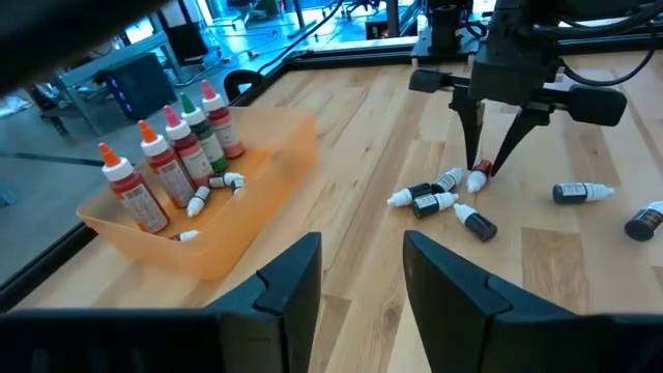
**How far are the gripper fingertips from the orange tray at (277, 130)?**
I'd put it at 41.0 cm.

**the white cap at (118, 171) or the dark vial at (640, 227) closer to fingers**
The closer one is the dark vial.

**What's the along-axis gap between the gripper tips and the small vial at (480, 226)?**
18.4 cm forward.

**Gripper needs to go left or right to reach the small vial at (480, 226)?**
I'd say right.

